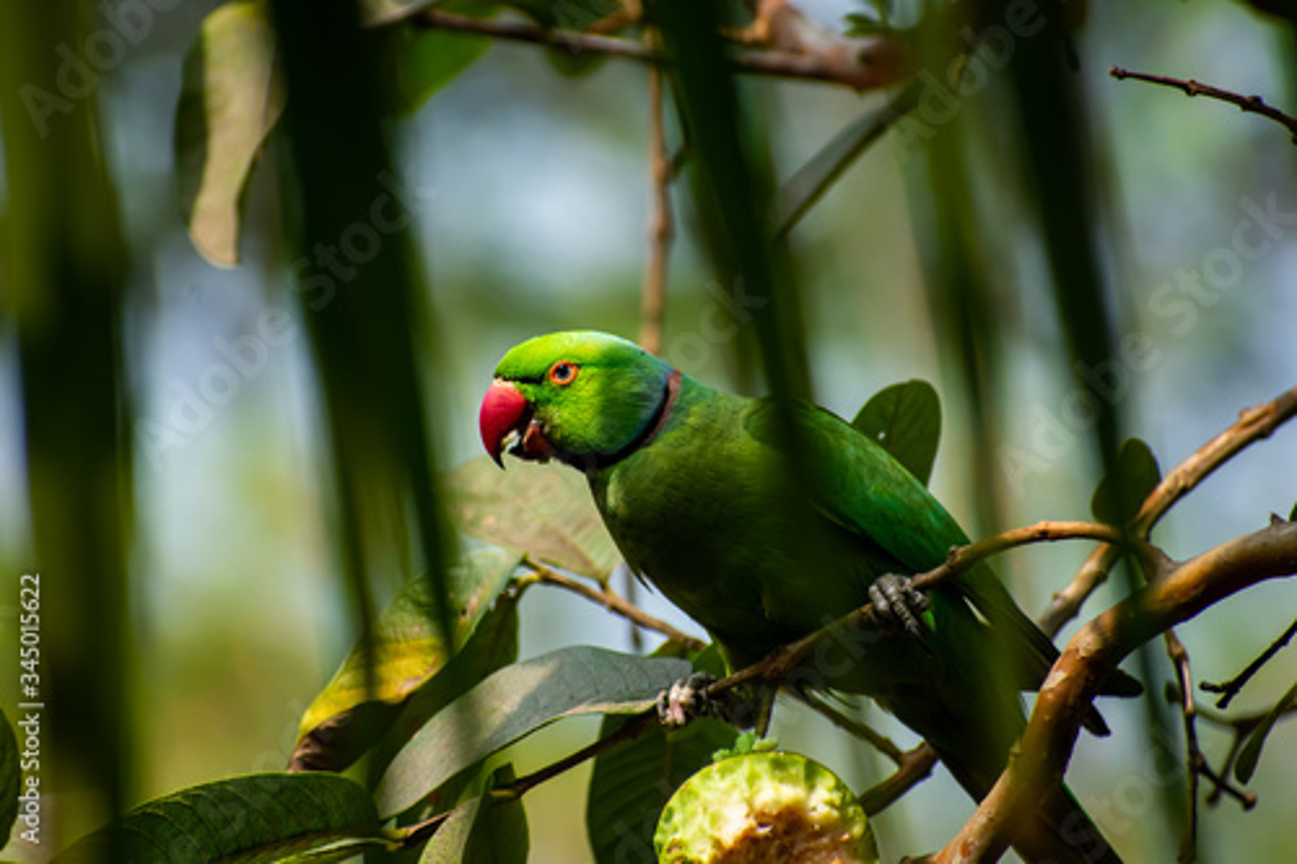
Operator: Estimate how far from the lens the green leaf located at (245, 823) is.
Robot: 447 mm
